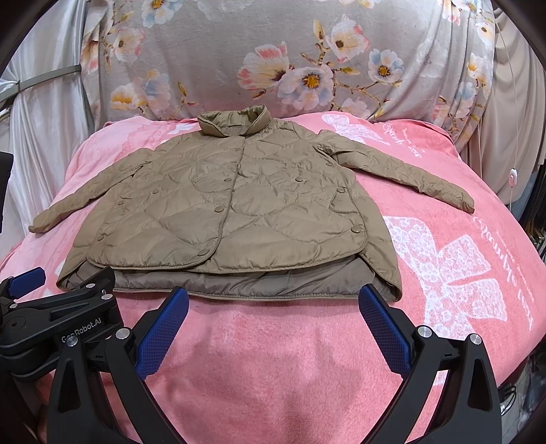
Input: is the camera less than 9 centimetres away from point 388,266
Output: No.
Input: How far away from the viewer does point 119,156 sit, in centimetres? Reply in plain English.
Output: The distance between the lens and point 119,156 is 52 centimetres.
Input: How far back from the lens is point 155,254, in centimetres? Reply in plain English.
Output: In camera coordinates, point 155,254 has a depth of 21 centimetres.
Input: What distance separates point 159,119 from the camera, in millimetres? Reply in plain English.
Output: From the viewpoint of this photo, point 159,119 is 706 millimetres away.
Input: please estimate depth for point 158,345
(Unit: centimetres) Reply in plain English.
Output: Point 158,345 is at a depth of 7 centimetres.
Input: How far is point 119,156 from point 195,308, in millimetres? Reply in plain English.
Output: The direct distance between point 119,156 and point 195,308 works out to 617 millimetres.
